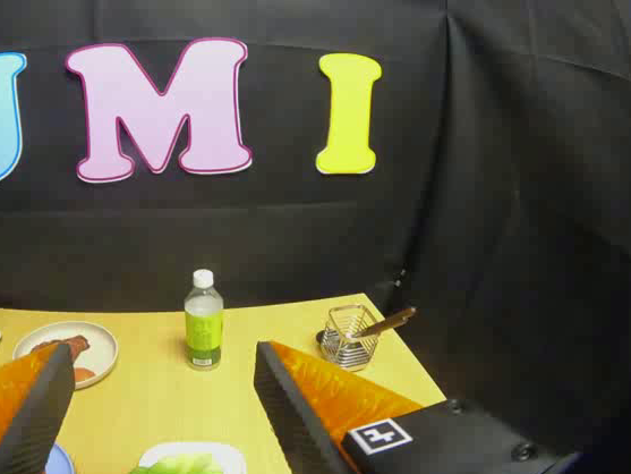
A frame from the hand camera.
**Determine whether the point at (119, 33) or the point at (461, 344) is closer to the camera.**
the point at (119, 33)

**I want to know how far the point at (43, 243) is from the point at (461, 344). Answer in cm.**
approx. 111.2 cm

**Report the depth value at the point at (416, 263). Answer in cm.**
approx. 112.3 cm

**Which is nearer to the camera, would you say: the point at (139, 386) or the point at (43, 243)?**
the point at (139, 386)

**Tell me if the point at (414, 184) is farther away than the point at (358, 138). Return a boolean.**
true

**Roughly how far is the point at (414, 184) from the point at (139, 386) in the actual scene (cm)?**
approx. 86.6 cm

